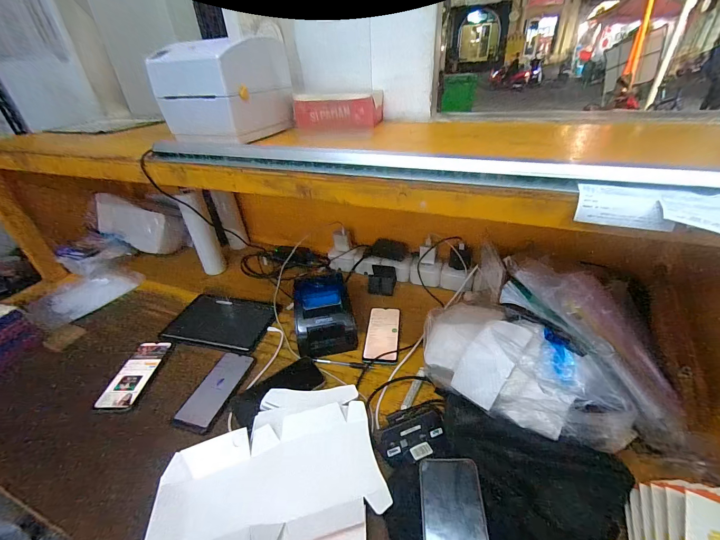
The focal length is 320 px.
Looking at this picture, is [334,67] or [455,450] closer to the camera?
[455,450]

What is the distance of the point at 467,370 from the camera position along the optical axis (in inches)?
19.30

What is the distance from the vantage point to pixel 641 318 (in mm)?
559

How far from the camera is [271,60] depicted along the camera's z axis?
596 millimetres

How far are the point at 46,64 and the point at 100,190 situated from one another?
0.45 metres

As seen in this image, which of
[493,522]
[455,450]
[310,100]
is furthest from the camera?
[310,100]

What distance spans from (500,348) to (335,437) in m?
0.29

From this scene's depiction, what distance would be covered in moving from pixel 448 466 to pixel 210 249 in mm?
822

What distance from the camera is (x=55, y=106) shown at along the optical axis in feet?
3.55

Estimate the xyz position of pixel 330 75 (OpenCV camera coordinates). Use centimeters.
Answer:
(-6.9, -45.2, 73.7)

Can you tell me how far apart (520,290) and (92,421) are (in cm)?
81.3

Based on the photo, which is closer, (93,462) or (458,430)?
(458,430)

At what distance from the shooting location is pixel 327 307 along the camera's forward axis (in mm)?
687

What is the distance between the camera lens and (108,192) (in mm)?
1005

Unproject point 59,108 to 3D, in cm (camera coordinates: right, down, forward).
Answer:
(-101.9, -54.9, 107.7)

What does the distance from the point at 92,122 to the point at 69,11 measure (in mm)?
288

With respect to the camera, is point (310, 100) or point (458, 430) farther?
point (310, 100)

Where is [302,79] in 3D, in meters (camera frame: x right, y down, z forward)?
(-0.138, -0.455, 0.757)

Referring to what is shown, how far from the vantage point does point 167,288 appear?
2.943ft

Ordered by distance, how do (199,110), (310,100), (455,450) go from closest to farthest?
(455,450) < (199,110) < (310,100)

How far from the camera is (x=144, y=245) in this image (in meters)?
1.03

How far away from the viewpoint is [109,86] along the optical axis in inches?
40.58

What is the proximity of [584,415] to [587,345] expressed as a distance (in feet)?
0.40
